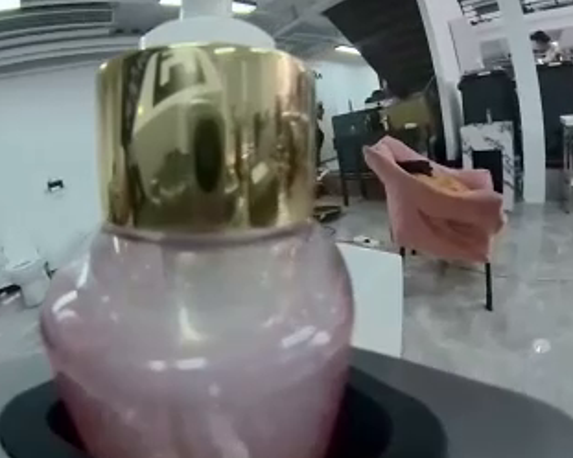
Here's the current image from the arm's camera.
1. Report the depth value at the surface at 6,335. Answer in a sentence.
The range from the camera to the surface at 6,335 is 1.554 m.
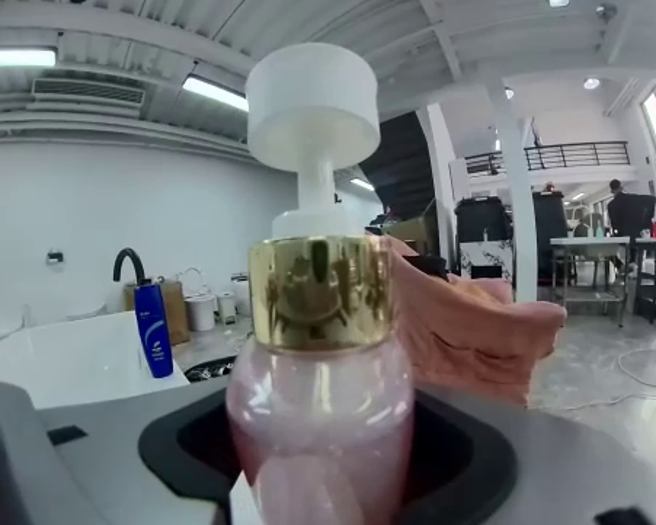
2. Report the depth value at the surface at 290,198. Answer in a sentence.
The range from the camera to the surface at 290,198 is 4.466 m.
